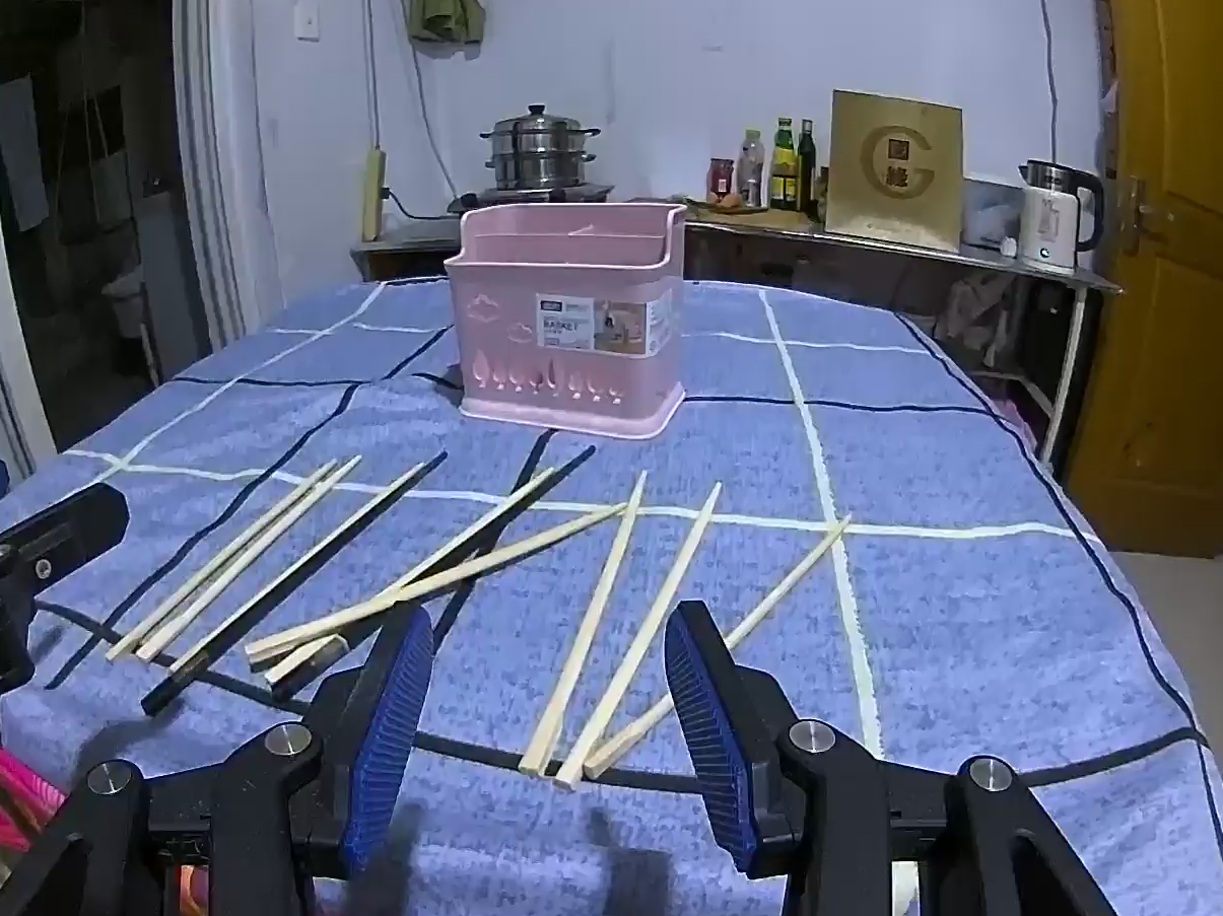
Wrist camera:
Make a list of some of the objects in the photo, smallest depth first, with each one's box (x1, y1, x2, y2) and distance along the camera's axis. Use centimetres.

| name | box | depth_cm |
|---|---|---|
| wooden chopstick | [554, 483, 723, 787] | 18.3 |
| wooden chopstick | [585, 515, 854, 779] | 18.8 |
| wooden chopstick | [519, 472, 648, 775] | 19.8 |
| wooden chopstick | [141, 451, 447, 715] | 22.2 |
| wooden chopstick | [247, 504, 623, 667] | 22.4 |
| wooden chopstick | [329, 446, 596, 663] | 30.7 |
| pink plastic utensil holder | [446, 203, 684, 439] | 37.6 |
| gold box | [826, 90, 964, 251] | 100.6 |

